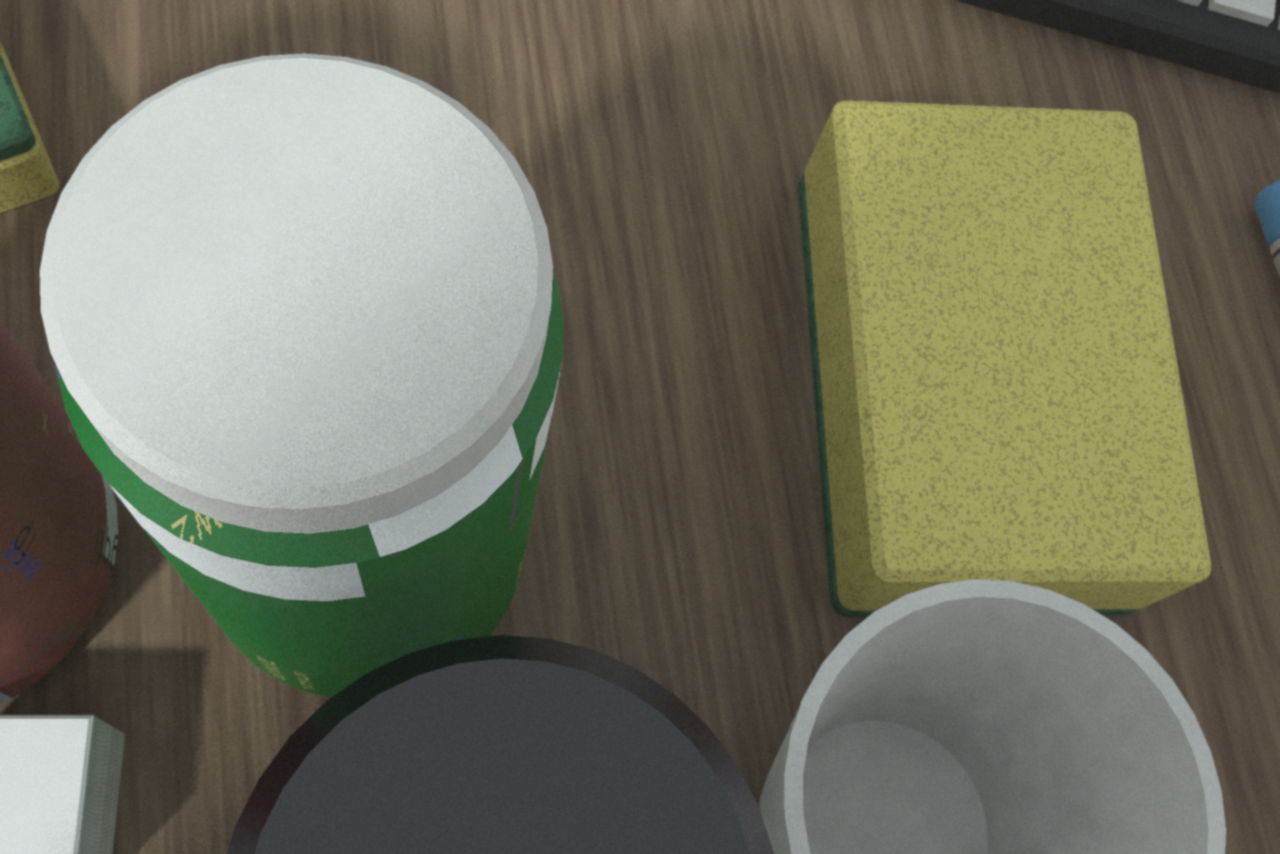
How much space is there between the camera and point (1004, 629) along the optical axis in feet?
0.825

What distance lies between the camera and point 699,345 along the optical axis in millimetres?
331

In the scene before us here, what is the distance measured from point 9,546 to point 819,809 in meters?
0.166

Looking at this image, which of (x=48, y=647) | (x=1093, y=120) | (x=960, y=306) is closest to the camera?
(x=48, y=647)

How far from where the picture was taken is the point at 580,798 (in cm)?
18.7

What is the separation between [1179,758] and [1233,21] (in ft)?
0.701

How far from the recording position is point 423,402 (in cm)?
17.2

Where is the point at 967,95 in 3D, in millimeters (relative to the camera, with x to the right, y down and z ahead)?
(84, -85, 364)

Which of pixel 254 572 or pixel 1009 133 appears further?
pixel 1009 133

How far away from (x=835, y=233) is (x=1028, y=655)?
0.104 m

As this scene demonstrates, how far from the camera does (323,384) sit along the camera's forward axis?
0.561ft

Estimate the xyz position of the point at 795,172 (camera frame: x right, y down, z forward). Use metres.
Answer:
(0.038, -0.063, 0.350)

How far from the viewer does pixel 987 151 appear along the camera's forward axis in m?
0.315

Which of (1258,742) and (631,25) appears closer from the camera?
(1258,742)

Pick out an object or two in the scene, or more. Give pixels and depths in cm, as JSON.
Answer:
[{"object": "jar", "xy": [312, 354], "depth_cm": 17.2}]

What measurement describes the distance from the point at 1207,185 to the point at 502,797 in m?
0.267

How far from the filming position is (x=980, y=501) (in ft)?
0.942

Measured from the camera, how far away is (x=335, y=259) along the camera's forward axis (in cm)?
17.7
